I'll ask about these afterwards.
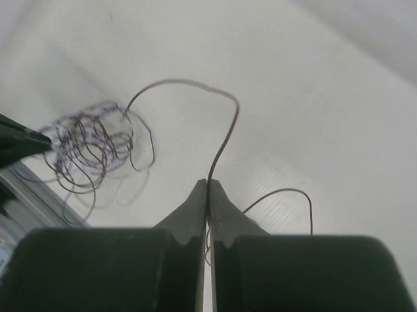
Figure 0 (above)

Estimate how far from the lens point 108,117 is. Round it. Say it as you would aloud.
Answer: thirty-seven centimetres
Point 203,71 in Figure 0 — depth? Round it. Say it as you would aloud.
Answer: thirty-seven centimetres
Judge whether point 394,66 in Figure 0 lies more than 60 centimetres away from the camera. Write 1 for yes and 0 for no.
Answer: 0
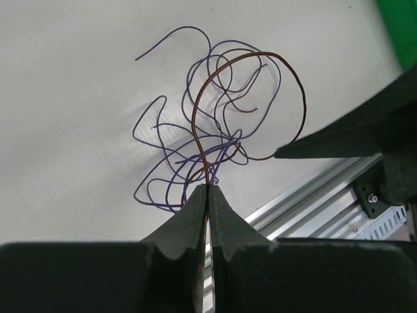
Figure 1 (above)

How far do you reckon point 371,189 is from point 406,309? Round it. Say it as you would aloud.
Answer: forty-seven centimetres
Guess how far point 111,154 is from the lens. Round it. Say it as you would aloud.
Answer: thirty-four centimetres
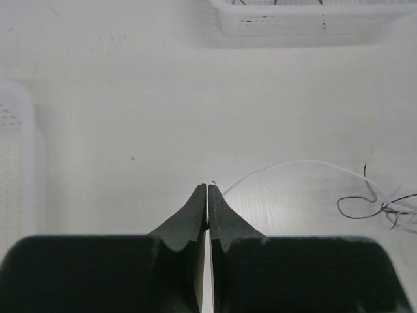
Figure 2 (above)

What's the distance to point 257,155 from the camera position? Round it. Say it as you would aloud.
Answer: forty centimetres
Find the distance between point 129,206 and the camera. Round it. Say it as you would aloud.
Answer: thirty-eight centimetres
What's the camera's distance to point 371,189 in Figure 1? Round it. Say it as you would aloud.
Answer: forty-four centimetres
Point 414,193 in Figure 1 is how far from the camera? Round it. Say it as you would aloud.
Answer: eighteen centimetres
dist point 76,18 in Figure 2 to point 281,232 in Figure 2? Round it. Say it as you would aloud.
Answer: forty-eight centimetres
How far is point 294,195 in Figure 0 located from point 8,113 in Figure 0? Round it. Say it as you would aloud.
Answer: forty-four centimetres
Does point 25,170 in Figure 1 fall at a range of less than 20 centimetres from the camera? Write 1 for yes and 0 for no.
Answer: 0
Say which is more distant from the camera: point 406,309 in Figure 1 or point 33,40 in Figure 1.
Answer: point 33,40 in Figure 1
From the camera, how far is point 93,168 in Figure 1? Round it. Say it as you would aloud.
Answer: thirty-three centimetres
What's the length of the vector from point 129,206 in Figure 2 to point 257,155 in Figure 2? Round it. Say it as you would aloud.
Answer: twenty-one centimetres
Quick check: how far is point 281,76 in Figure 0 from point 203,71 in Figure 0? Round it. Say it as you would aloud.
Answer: eleven centimetres
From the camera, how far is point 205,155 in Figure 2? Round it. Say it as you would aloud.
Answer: forty centimetres
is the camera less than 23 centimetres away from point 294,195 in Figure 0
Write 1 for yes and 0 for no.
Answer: 0
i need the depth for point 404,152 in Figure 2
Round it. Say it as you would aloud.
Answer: forty-one centimetres
